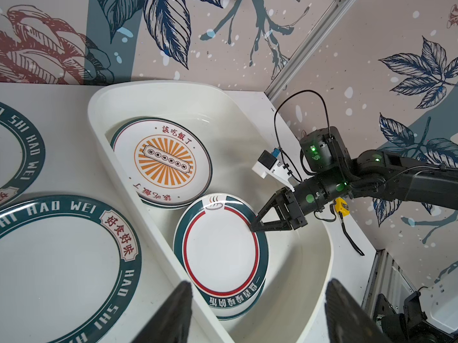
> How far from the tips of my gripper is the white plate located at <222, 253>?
0.316 m
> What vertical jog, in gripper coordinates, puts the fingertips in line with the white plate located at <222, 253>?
0.219 m down
